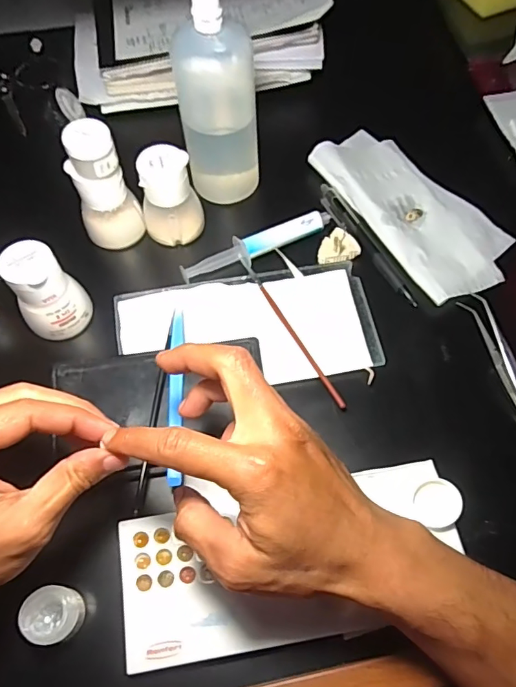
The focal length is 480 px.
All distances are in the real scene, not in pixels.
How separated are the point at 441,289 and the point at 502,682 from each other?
0.286 m

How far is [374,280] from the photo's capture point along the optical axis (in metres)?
0.410

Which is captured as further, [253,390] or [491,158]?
[491,158]

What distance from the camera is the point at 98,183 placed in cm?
40.0

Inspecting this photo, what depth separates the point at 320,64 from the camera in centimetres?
52.9

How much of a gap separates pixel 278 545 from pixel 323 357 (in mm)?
186

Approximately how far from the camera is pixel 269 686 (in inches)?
10.02

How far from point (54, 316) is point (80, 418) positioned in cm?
14.8

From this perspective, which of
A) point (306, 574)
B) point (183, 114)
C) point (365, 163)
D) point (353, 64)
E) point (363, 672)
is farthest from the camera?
point (353, 64)

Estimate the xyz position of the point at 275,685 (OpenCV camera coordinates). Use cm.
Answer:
(1.1, 20.4, 25.5)

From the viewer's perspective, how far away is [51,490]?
24.6 cm

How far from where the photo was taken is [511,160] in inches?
19.03

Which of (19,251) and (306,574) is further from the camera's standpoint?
(19,251)

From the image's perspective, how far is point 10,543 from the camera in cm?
22.9

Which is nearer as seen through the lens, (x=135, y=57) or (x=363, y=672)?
(x=363, y=672)

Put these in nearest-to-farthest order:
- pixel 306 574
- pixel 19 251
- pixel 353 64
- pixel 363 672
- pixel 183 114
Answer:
pixel 306 574, pixel 363 672, pixel 19 251, pixel 183 114, pixel 353 64

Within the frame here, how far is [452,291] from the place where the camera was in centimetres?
39.9

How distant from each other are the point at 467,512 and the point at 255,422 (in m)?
0.176

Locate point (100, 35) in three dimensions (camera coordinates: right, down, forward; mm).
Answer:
(-151, -290, 544)

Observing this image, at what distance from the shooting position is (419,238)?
435mm

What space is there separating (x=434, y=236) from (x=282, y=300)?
0.150 meters

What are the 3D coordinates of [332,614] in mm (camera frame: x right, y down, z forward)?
(46, 166, 266)

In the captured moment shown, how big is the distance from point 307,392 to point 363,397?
0.138 feet
